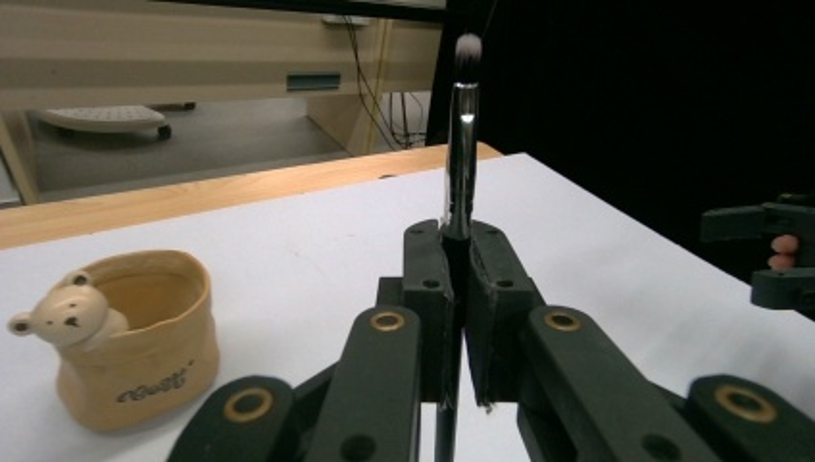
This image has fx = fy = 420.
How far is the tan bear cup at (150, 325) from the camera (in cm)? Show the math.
True span ~ 8.9 cm
Edge pixels: (57, 372), (210, 296)
Apparent span = sqrt((210 - 57)**2 + (372 - 296)**2) = 171 px
Depth = focal length * true span / apparent span = 420 * 8.9 / 171 = 21.9 cm
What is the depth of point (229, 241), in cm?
39.2
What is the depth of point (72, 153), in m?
1.539
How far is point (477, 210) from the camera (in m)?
0.523
